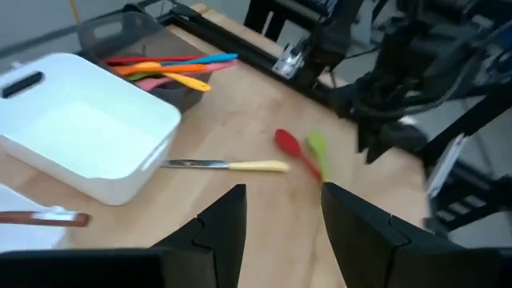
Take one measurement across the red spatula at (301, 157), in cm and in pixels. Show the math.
Real size ≈ 12.3 cm
Edges: (275, 131), (322, 177)
Apparent size = √((322 - 275)² + (177 - 131)²) = 66 px
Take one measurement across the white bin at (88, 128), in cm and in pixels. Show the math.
Real size ≈ 15.2 cm
Edges: (52, 175), (106, 71)
Apparent size = √((106 - 52)² + (175 - 71)²) = 117 px
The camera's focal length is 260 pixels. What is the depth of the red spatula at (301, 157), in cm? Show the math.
Distance = focal length × real size / apparent size = 260 × 12.3 / 66 = 48.5 cm
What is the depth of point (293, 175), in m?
0.46
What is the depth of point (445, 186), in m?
0.66
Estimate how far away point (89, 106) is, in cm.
40.5
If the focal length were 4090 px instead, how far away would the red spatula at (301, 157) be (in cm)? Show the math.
Distance = focal length × real size / apparent size = 4090 × 12.3 / 66 = 762.2 cm
